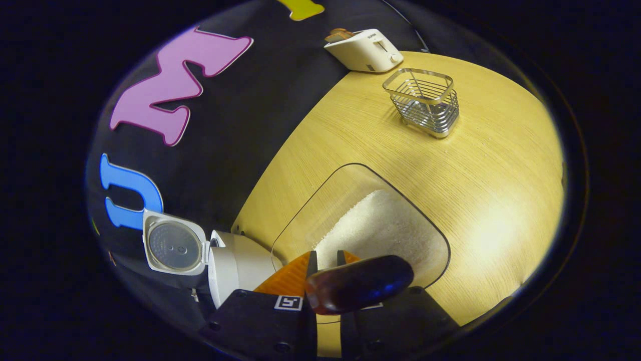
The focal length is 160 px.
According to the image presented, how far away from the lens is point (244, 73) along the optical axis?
0.272m

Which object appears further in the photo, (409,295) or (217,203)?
(217,203)

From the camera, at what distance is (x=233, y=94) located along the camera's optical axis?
11.72 inches

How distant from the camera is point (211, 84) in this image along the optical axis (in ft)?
0.770

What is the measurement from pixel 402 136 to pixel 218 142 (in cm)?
45.9

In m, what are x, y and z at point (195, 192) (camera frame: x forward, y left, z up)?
(0.407, 0.412, -0.026)

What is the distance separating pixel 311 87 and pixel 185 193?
0.557 metres

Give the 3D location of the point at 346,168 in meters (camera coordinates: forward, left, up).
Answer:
(0.347, -0.055, 0.041)

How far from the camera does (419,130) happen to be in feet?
0.821

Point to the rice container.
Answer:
(370, 225)

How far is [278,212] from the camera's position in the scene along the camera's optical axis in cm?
45.5

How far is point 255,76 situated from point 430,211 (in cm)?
50.8

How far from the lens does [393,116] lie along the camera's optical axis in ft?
0.985

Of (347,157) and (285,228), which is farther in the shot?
(285,228)

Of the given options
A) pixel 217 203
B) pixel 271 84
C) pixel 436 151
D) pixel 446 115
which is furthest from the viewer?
pixel 217 203

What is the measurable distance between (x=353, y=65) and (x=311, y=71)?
13.9 cm

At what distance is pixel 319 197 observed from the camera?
0.370 meters

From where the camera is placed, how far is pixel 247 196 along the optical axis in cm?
59.3
